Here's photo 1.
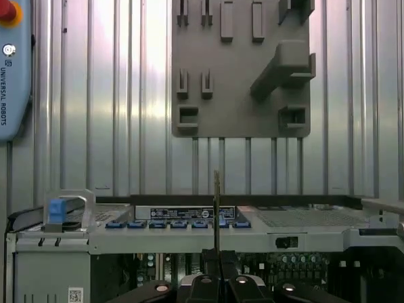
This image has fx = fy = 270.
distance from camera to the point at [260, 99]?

0.403 meters.

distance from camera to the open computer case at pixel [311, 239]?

0.232 meters.

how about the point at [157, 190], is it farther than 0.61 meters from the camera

Nope.

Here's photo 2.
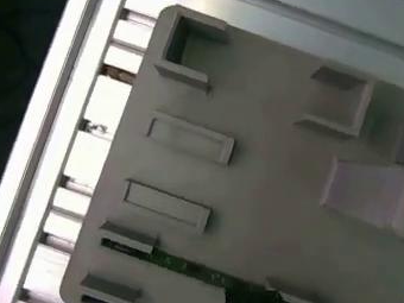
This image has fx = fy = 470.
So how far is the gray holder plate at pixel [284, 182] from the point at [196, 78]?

0.093 meters.

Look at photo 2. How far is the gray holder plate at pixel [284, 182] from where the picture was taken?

0.309 meters.

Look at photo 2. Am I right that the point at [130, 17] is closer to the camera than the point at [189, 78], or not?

Nope.

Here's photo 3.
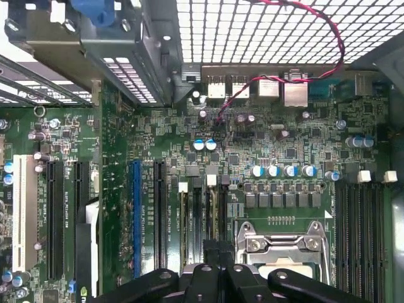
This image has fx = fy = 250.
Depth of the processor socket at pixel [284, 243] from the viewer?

0.194 meters.

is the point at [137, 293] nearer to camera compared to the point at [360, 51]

Yep.

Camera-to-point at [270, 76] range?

0.177 meters.

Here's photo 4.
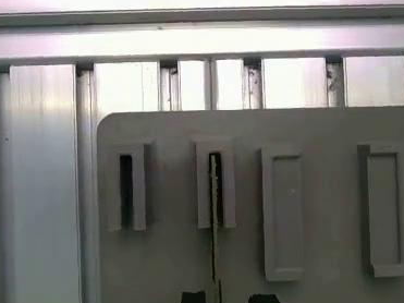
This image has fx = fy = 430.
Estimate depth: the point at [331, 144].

0.198 meters.

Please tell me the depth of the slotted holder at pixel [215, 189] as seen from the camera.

0.175 meters.

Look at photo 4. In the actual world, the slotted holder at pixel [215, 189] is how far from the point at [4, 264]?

0.108 meters.

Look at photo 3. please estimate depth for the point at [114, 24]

0.088 meters.

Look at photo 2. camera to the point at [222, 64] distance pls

0.310 meters.

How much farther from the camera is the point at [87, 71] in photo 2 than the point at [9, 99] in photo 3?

0.144 meters.

